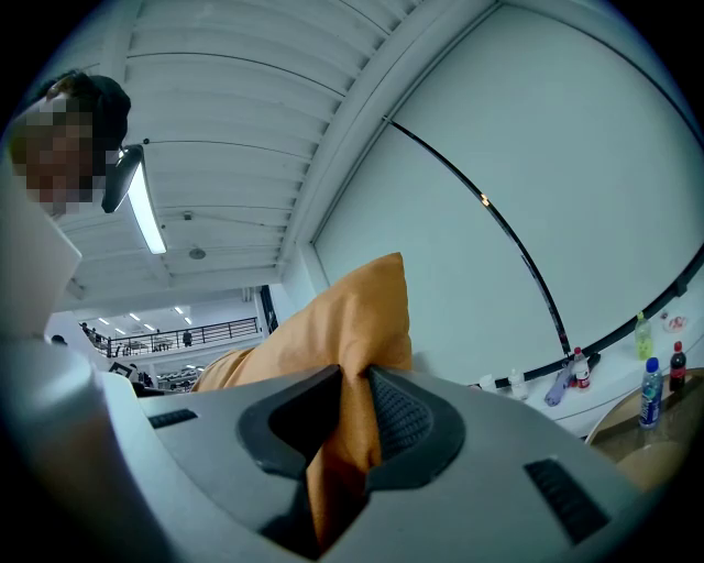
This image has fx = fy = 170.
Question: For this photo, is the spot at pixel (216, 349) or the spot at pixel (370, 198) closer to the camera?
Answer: spot at pixel (370, 198)

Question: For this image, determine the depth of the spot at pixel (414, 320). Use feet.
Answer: 4.0

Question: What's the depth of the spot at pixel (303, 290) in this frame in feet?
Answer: 7.4

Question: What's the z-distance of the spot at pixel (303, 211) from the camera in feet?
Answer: 6.2

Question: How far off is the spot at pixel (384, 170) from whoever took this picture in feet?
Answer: 4.0

